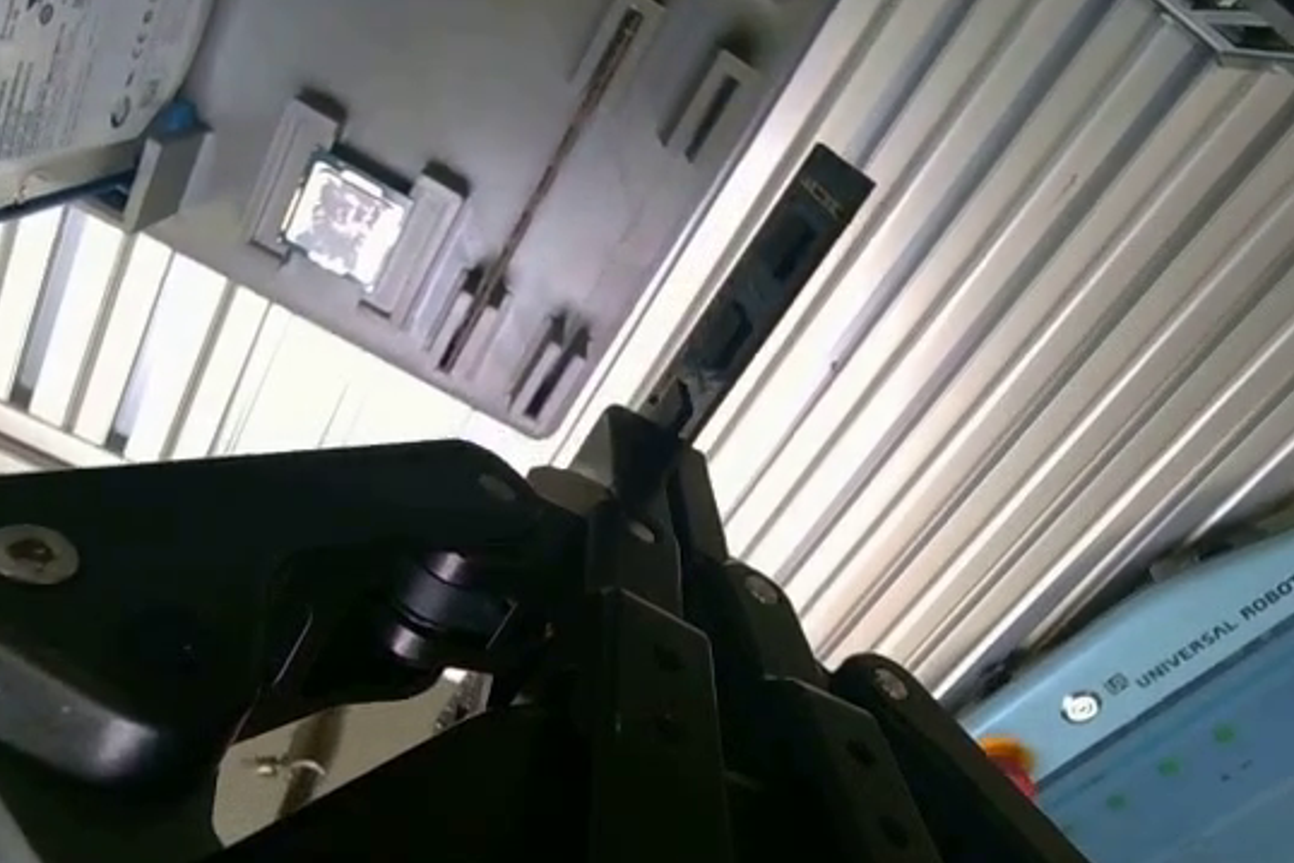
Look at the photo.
So how far away from us is the processor chip in this picture?
A. 193 millimeters B. 114 millimeters C. 327 millimeters D. 68 millimeters
C
How much jaw opening does the processor chip require?
A. 37 millimeters B. 73 millimeters
A
